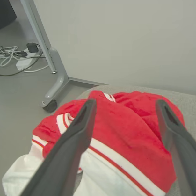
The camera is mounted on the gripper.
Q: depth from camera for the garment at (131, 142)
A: About 15.9 cm
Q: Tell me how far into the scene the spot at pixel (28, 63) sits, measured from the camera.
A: About 112.1 cm
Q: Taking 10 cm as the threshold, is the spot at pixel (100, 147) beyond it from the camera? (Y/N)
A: Y
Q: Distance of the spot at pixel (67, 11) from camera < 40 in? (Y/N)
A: Y
